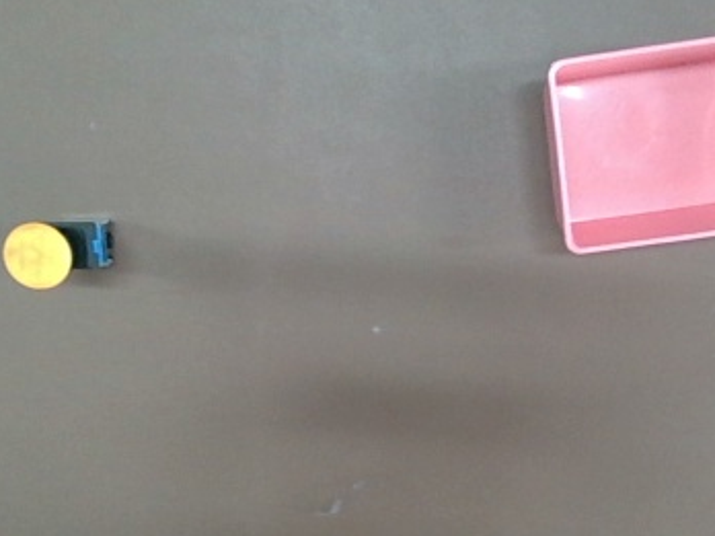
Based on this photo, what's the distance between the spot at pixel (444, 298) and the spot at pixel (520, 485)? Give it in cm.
14.7 centimeters

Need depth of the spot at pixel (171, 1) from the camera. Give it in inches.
20.4 inches

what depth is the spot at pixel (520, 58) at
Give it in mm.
509 millimeters

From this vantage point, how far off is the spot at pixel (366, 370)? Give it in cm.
54.8 centimeters

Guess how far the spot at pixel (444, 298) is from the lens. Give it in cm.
53.7 centimeters

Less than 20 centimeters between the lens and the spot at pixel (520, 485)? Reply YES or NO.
NO

